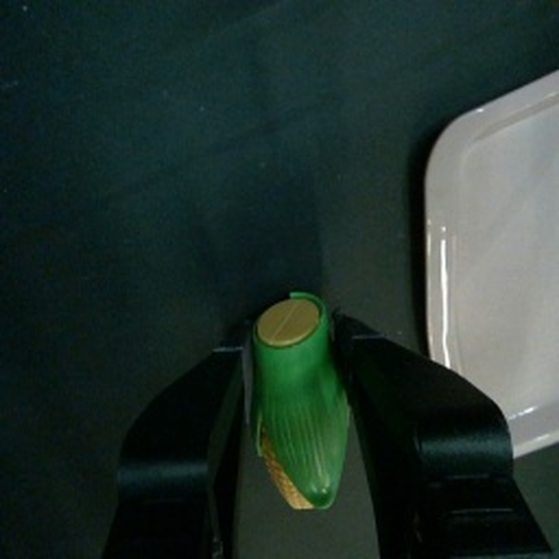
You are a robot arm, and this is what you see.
The spot at x=488, y=477 from the spot at x=147, y=474, distance (centimeters)? No need to be exact.
Approximately 7 centimeters.

Quick one: the spot at x=332, y=265 or the spot at x=479, y=464, which is farther out from the camera?
The spot at x=332, y=265.

Let me know the depth of the spot at x=459, y=474. Give it in centimeters. No need to be exact.
Approximately 7 centimeters.

Has the spot at x=503, y=435 got more than 3 centimeters of space between it and the camera? Write 1 for yes and 0 for no.
1

